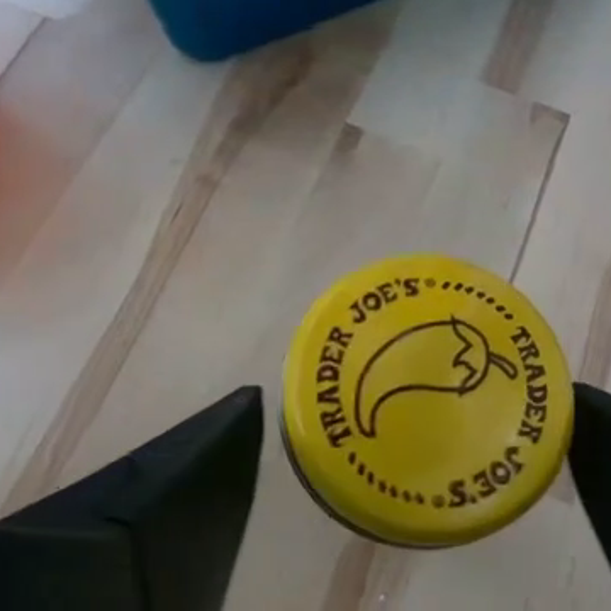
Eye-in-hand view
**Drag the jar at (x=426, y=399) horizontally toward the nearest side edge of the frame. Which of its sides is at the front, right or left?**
Right.

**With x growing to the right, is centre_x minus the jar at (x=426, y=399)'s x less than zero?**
Yes.

